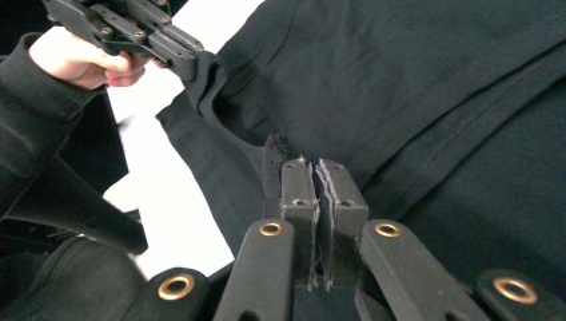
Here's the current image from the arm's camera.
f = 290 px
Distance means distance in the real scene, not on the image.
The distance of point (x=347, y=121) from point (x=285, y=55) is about 4.1 inches.
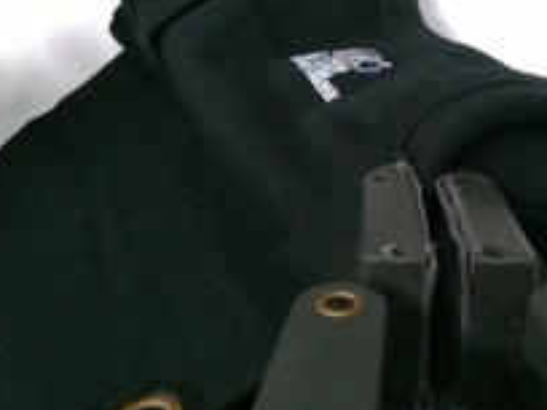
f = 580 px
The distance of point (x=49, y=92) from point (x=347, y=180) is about 10.5 inches.
